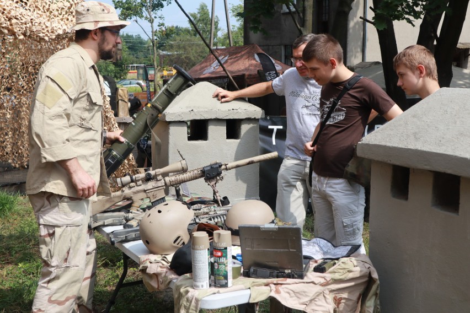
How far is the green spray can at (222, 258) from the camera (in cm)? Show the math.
Edges: (222, 229), (222, 287)
Actual span ≈ 28.6 cm
Apparent span = 287 - 229 = 58 px
Focal length ≈ 510 px
Distance = focal length · actual span / apparent span = 510 · 28.6 / 58 = 251.5 cm
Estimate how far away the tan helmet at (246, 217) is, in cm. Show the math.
Edges: (231, 240), (272, 211)
Actual span ≈ 31.4 cm
Apparent span = √((272 - 231)² + (240 - 211)²) = 50 px
Distance = focal length · actual span / apparent span = 510 · 31.4 / 50 = 320.3 cm
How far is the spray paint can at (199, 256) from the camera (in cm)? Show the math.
Edges: (200, 231), (201, 289)
Actual span ≈ 28.6 cm
Apparent span = √((201 - 200)² + (289 - 231)²) = 58 px
Distance = focal length · actual span / apparent span = 510 · 28.6 / 58 = 251.5 cm
